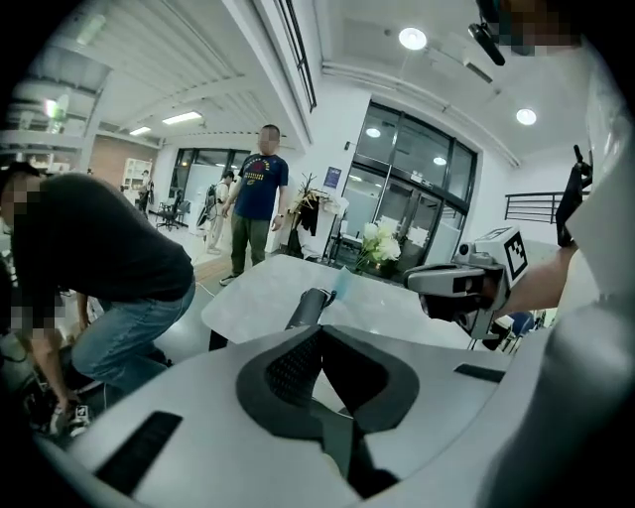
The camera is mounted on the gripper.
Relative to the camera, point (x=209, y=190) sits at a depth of 8 feet.
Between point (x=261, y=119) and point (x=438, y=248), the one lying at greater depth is point (x=438, y=248).
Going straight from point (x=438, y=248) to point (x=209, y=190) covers 18 feet.
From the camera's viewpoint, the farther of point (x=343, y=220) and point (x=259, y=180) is point (x=343, y=220).
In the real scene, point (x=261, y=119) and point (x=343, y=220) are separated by 9 feet, point to point.
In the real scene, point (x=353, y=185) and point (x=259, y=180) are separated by 9 feet, point to point.
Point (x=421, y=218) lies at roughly 11 feet from the camera.
